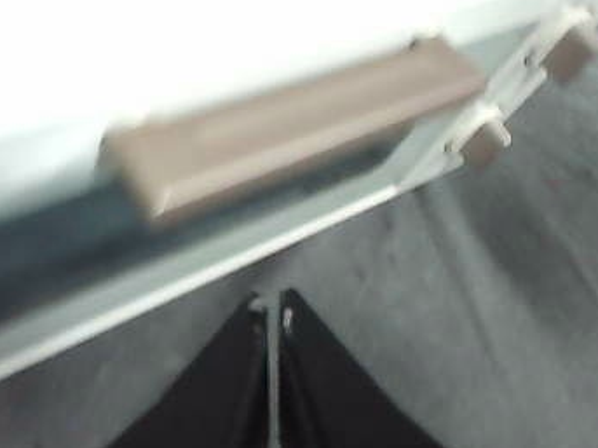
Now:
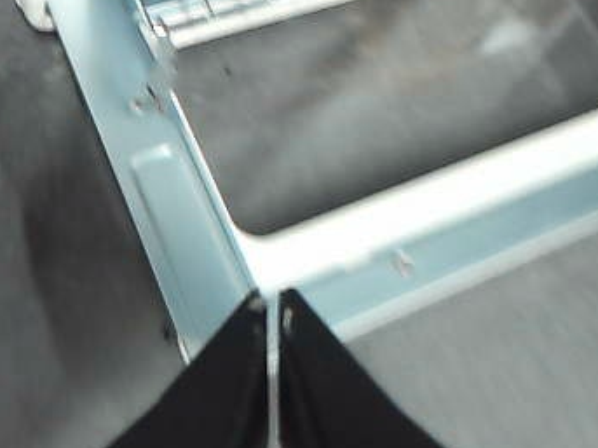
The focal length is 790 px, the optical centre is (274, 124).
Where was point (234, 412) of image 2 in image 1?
on the gripper
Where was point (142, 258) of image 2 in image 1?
out of view
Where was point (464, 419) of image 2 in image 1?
out of view
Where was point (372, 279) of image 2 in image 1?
out of view
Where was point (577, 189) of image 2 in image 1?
out of view
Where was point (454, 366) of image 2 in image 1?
out of view
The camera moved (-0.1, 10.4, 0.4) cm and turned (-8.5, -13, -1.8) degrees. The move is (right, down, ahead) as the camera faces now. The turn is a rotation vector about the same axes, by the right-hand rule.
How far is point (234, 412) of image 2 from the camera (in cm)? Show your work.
Match in image 1: it moves with the camera, so can't triangulate
Depth by eye ≈ 8.9 cm
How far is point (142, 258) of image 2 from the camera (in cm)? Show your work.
Match in image 1: out of view, so can't triangulate
Depth by eye ≈ 31.3 cm
